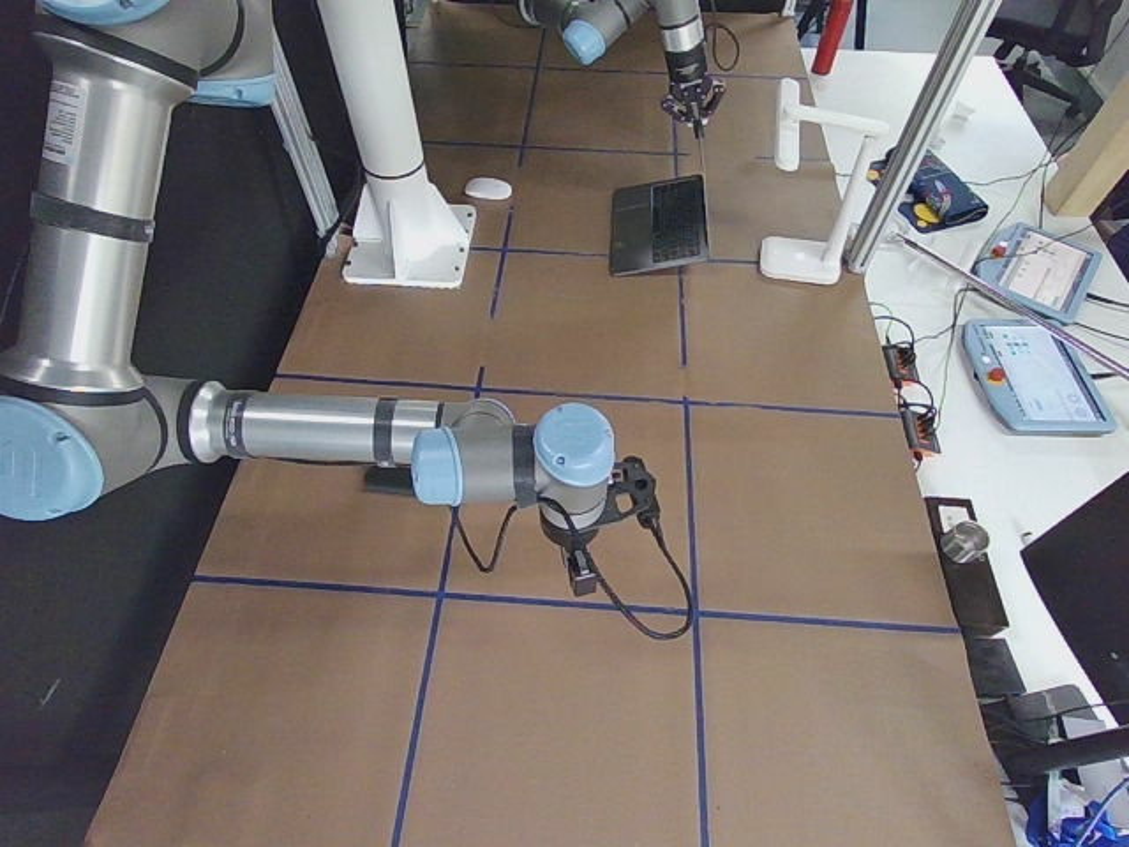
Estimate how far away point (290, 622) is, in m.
1.002
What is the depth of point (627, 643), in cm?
98.1
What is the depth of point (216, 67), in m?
0.628
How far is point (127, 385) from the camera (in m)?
0.605
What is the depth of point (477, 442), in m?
0.620
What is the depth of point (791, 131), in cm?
115.9
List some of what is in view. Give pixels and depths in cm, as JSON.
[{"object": "aluminium frame post", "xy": [967, 30], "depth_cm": 102.0}, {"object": "blue patterned pencil case", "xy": [939, 198], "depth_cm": 171.4}, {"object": "white pillar", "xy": [364, 37], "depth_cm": 105.7}, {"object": "black box with metal cylinder", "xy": [962, 540], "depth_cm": 108.5}, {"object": "white desk lamp", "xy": [787, 260], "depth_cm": 143.8}, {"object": "red cylinder", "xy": [829, 46], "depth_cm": 205.7}]
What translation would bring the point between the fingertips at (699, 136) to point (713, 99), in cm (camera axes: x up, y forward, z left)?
3.5, -8.6, -0.9
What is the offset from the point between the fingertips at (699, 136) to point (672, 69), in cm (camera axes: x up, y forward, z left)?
6.8, -13.3, 7.7
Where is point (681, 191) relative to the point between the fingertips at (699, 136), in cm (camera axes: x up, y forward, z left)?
-4.5, 20.0, 0.0
